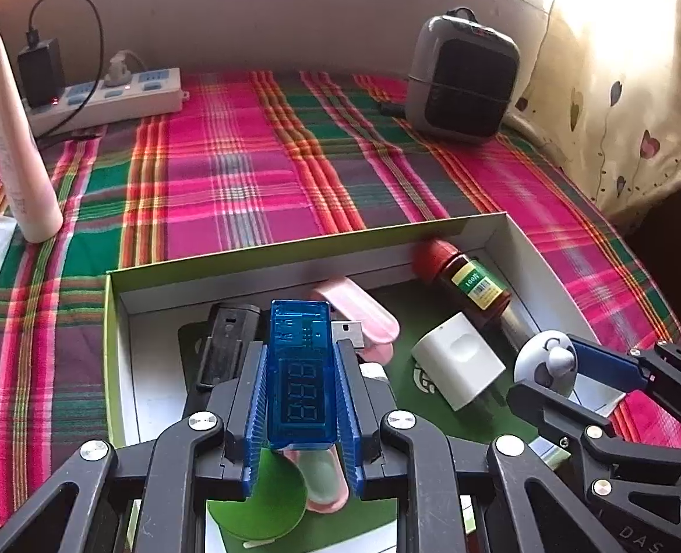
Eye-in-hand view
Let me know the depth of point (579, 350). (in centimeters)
~15.8 cm.
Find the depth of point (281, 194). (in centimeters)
~24.7 cm.
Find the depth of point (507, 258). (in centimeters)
~23.2 cm.
